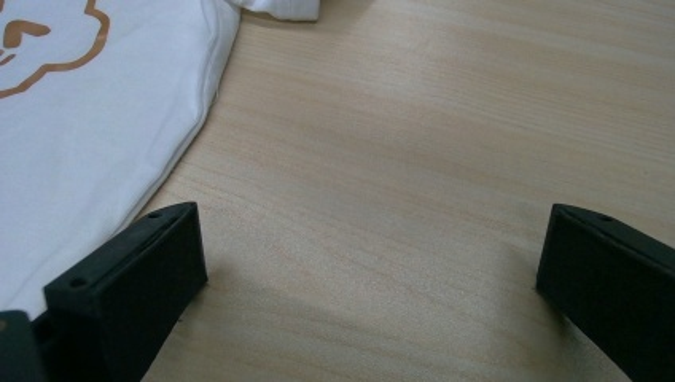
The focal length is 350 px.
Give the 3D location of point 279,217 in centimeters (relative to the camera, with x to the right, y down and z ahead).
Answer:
(-1.8, 0.8, 11.0)

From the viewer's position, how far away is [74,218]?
0.352 ft

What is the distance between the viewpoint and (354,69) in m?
0.14

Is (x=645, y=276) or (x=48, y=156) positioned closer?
(x=645, y=276)

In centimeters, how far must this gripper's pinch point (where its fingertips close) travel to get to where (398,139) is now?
3.2

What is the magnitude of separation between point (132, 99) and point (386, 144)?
9.9cm

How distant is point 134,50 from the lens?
14.8cm

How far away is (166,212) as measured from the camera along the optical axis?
76 mm

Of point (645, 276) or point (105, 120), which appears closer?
point (645, 276)

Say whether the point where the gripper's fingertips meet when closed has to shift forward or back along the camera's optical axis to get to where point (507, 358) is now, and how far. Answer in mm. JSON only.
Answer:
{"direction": "back", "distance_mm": 22}

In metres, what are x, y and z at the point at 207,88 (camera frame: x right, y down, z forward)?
(-0.050, -0.040, 0.134)

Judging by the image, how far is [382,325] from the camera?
9.4 centimetres

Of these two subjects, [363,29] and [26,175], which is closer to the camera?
[26,175]

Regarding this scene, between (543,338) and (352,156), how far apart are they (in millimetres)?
78

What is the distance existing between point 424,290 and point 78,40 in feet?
0.57

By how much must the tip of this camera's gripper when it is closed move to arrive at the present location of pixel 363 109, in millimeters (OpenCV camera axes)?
(1, -38, 21)

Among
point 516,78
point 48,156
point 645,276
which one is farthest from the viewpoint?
point 516,78

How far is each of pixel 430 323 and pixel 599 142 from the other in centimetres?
9.5

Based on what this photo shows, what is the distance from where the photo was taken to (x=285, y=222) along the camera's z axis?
0.11 meters

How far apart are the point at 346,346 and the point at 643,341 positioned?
6.2 centimetres

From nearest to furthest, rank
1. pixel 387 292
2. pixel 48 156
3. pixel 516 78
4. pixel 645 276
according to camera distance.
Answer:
pixel 645 276, pixel 387 292, pixel 48 156, pixel 516 78

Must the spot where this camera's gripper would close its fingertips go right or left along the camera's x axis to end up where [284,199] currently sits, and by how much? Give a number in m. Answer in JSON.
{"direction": "left", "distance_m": 0.026}

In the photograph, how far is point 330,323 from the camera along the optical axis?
0.308 feet

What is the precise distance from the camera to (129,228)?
0.07m

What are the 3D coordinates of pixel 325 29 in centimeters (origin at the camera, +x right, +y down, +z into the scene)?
(-0.5, -7.3, 15.7)

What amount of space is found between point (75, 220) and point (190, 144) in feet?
0.14

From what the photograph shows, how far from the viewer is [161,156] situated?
0.12 meters
